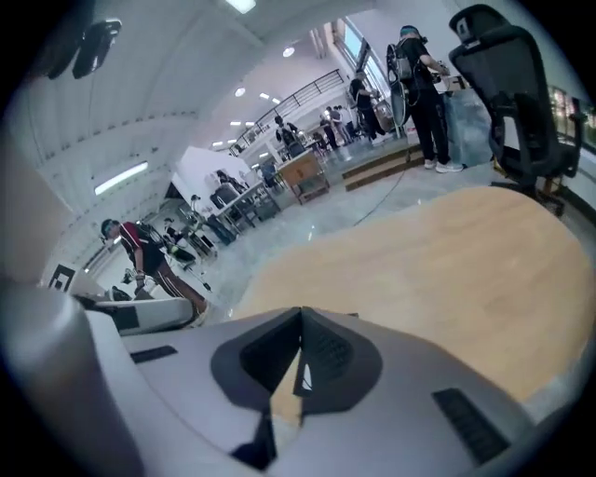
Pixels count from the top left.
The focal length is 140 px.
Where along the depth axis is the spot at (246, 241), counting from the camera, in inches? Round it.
109
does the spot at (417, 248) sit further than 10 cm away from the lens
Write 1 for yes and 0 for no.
1
